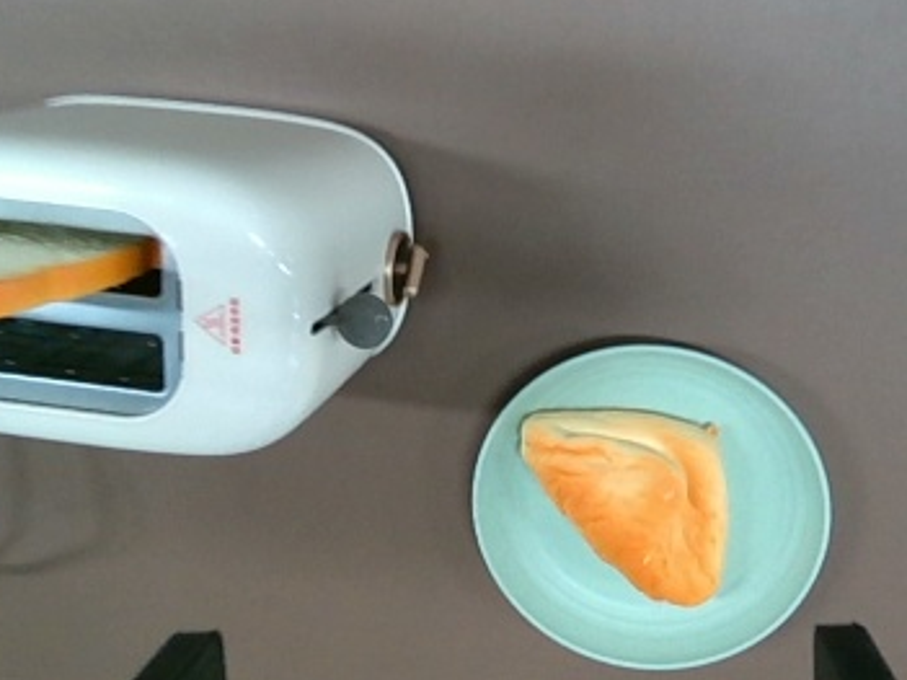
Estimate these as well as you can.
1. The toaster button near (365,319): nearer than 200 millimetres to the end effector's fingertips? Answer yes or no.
no
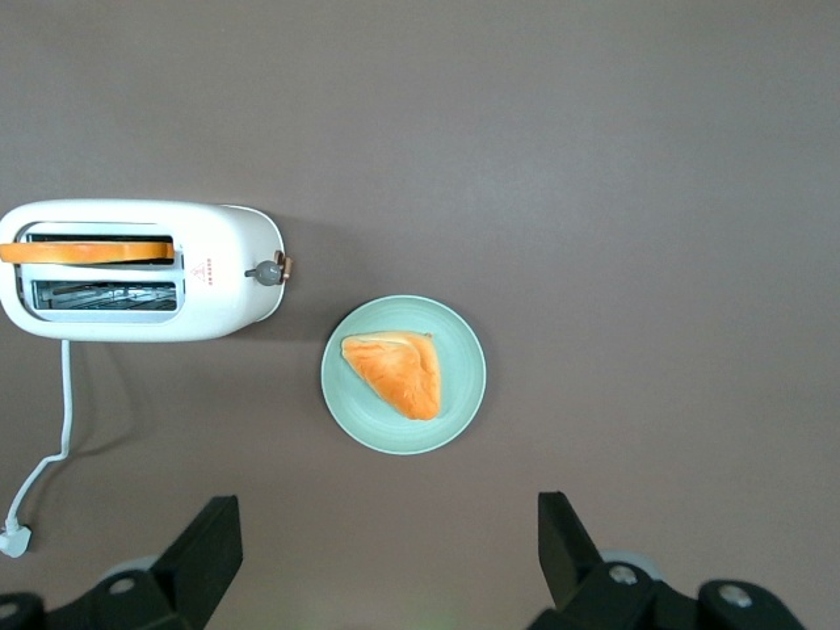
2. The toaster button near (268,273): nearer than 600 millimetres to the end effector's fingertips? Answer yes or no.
yes
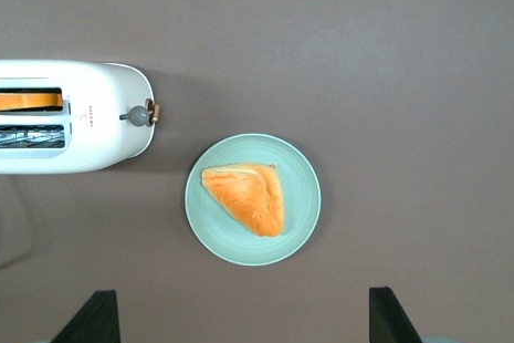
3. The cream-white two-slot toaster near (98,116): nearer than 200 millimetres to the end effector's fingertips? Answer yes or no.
no
